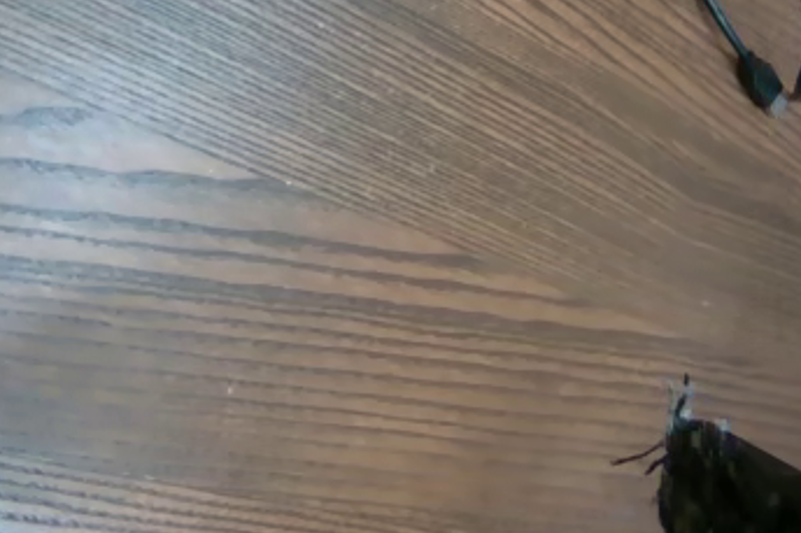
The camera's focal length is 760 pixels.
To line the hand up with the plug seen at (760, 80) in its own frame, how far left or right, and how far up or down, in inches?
You'd move 9.9 in right and 2.3 in down.

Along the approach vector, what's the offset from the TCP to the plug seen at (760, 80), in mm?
Around 329 mm forward.

